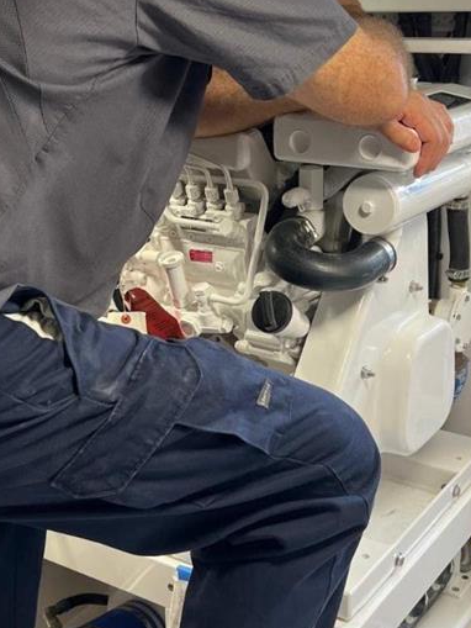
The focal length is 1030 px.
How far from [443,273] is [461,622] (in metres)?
1.01

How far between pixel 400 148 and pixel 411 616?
1.49 metres

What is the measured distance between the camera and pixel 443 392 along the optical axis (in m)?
2.72

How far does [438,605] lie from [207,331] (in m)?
1.20

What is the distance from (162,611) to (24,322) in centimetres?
157

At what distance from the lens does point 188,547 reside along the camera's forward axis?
174cm

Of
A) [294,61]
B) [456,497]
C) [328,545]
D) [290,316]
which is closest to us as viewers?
[294,61]

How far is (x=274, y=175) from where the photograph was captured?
2.46 m

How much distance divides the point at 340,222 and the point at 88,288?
34.7 inches

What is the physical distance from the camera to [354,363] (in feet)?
7.97

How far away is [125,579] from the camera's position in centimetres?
257

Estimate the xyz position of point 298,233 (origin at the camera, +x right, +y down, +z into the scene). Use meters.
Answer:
(0.14, -0.18, 2.33)

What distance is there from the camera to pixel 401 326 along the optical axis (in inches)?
101

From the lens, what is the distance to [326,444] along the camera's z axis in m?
1.70

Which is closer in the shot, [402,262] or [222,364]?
[222,364]

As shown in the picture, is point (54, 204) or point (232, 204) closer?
point (54, 204)

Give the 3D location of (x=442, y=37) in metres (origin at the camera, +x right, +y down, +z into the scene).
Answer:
(0.57, -0.76, 2.81)

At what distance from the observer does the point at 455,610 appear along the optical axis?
309 cm

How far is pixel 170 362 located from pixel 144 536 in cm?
35

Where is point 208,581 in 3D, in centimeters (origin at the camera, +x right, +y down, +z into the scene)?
(-5, 46, 180)

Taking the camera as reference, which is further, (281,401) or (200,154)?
(200,154)

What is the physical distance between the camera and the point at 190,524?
5.62ft

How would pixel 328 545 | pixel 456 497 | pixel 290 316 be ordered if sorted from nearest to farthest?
1. pixel 328 545
2. pixel 290 316
3. pixel 456 497
